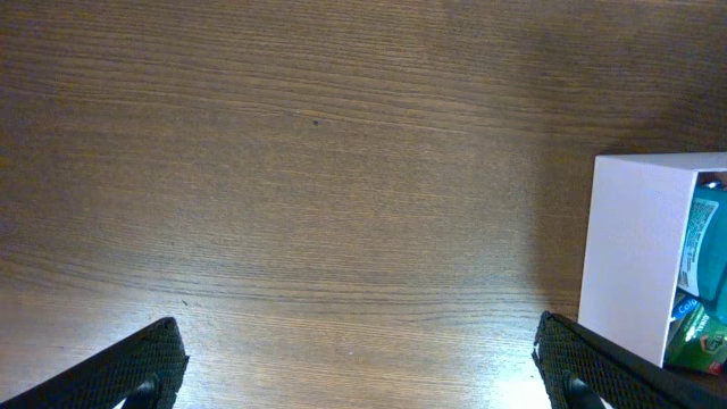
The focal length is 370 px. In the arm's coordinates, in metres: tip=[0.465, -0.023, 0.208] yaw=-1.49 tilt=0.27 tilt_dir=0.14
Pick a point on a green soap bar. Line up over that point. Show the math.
Green soap bar: pixel (698, 344)
Where the gripper would land: (368, 197)
Error right in the picture ≈ 0.271 m
Error up in the picture ≈ -0.114 m
Picture right, in the arm's axes = (cos(yaw), sin(yaw)) = (cos(-1.49), sin(-1.49)) = (0.081, -0.997)
Picture up, in the arm's axes = (-sin(yaw), cos(yaw)) = (0.997, 0.081)
Move = error right × picture right + error up × picture up = 0.271 × (0.081, -0.997) + (-0.114) × (0.997, 0.081) = (-0.092, -0.279) m
Target = tip + move = (0.465, -0.023) + (-0.092, -0.279) = (0.373, -0.302) m
Length of the move = √((-0.092)² + (-0.279)²) = 0.294 m
Lined up already (within 0.02 m)? 0.294 ≥ 0.02, so no
